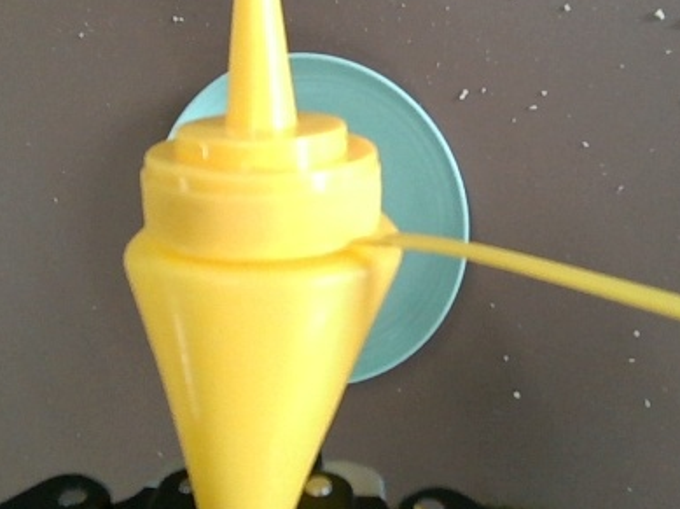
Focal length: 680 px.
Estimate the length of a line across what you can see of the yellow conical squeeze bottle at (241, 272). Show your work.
Real span ≈ 4.1 cm
Edges: (137, 234), (372, 320)
Span in the image = sqrt((372 - 137)^2 + (320 - 234)^2) = 250 px
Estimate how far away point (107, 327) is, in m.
0.487
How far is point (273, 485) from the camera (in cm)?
10.3
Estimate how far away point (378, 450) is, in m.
0.432
